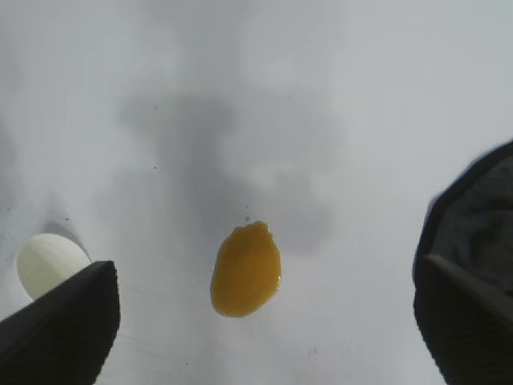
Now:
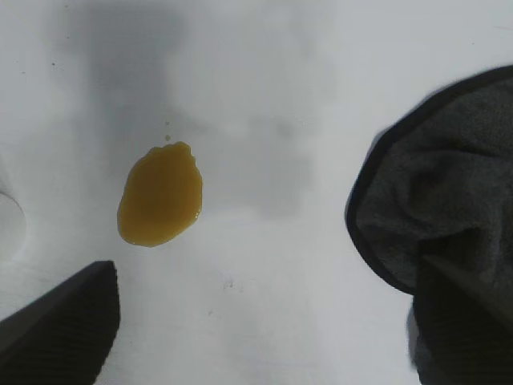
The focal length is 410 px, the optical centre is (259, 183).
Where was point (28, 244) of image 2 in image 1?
[138, 320]
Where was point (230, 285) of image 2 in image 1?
[313, 349]
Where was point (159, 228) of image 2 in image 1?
[245, 298]
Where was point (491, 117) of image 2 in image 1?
out of view
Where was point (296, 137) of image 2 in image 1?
[357, 209]
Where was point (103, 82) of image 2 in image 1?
[193, 179]
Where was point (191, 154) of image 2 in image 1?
[268, 230]
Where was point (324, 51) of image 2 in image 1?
[373, 135]
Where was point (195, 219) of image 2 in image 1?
[276, 290]
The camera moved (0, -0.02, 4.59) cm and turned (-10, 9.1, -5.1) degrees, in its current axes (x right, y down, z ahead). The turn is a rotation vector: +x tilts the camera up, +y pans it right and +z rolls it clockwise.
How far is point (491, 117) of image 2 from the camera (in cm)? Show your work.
Match in image 1: out of view, so can't triangulate
Depth ~ 23.4 cm
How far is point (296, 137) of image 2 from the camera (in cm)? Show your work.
Match in image 1: (357, 209)
Lens distortion: small
Corrected for the turn = (357, 209) rotated by (10, -9.1, 5.1) degrees = (291, 143)
Disparity in y = 143 - 137 = 6 px, too small to triangulate
Depth ~ 26.3 cm
